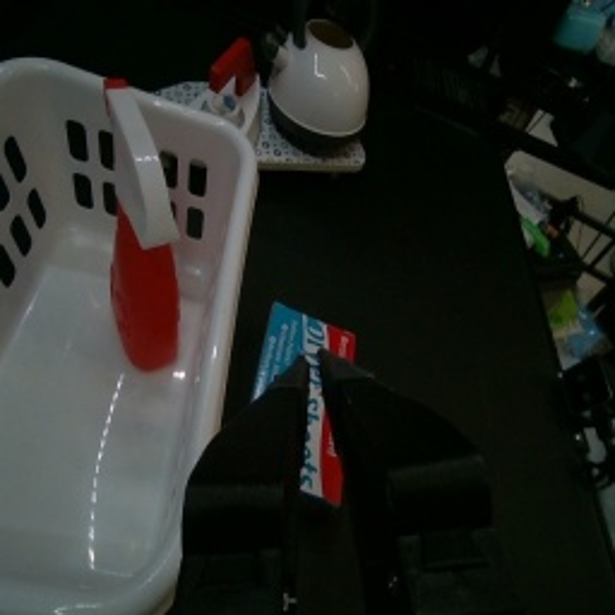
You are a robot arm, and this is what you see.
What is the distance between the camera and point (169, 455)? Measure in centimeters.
27.5
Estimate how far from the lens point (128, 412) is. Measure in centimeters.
28.2
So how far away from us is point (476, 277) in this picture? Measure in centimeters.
45.1
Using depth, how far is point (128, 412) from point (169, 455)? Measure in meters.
0.041
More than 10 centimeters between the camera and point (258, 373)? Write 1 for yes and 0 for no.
1
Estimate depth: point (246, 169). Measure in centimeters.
26.3
